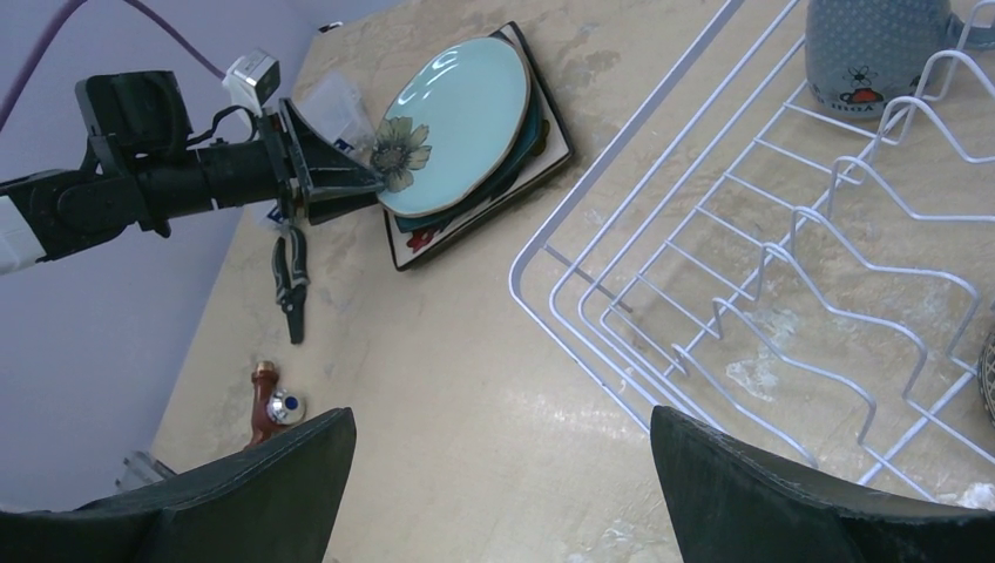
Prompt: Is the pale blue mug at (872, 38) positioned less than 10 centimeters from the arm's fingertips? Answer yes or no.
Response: No

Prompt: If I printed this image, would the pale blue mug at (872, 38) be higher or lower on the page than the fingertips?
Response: Higher

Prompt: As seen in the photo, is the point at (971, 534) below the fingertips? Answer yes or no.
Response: Yes

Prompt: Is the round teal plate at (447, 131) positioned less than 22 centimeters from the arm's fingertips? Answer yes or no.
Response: No

